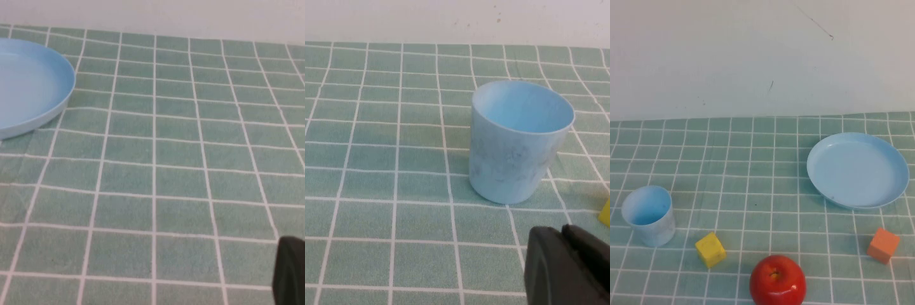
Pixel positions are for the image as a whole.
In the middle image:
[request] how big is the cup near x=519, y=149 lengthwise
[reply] 10.6 cm.
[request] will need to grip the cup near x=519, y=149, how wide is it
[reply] 6.9 cm.
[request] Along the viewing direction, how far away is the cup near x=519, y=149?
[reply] 29.6 cm.
